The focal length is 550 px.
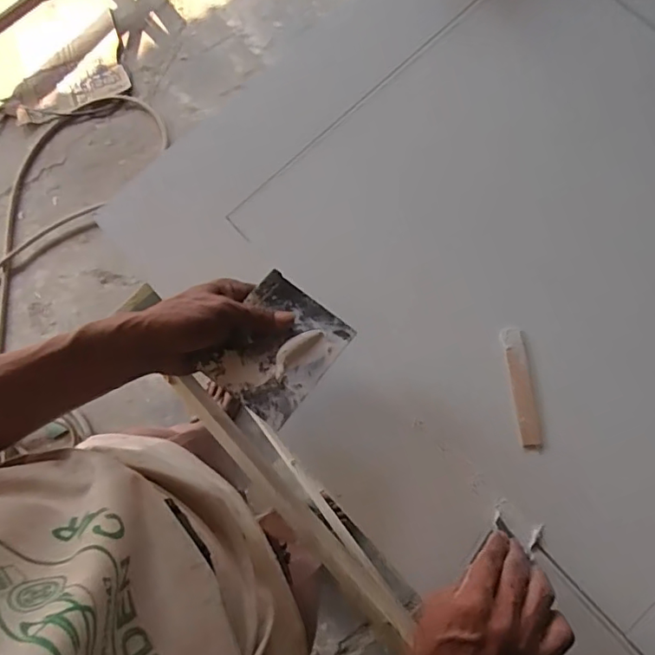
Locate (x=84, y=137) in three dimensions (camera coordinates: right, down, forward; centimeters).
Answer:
(-70.0, -54.8, 157.0)

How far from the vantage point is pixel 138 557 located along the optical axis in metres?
0.368

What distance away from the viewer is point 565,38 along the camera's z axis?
57.4 cm

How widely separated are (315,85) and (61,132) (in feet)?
4.096

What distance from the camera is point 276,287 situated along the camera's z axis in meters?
0.514

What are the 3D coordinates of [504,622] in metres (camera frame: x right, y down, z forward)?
(0.130, 0.216, 0.400)

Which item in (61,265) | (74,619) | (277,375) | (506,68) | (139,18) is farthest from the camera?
(139,18)

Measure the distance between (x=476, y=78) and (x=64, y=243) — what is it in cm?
124.9

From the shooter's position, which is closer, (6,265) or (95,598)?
(95,598)

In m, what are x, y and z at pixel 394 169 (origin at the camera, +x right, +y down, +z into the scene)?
(0.079, -0.185, 0.638)

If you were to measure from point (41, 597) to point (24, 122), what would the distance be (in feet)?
5.531

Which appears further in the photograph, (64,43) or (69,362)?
(64,43)

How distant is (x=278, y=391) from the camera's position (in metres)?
0.475

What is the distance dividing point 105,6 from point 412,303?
1552mm

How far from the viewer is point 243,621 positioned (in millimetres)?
435

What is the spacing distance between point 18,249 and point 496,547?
1.488m

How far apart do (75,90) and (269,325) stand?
1510 mm

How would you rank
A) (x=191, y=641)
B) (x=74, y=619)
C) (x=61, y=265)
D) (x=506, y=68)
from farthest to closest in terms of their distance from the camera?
(x=61, y=265) → (x=506, y=68) → (x=191, y=641) → (x=74, y=619)

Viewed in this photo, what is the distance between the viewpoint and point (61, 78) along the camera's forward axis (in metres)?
1.601

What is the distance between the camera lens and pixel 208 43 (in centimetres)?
158.2

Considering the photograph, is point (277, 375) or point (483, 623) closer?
point (483, 623)

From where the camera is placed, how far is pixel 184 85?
160.2 centimetres

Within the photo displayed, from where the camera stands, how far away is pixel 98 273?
1.479 meters
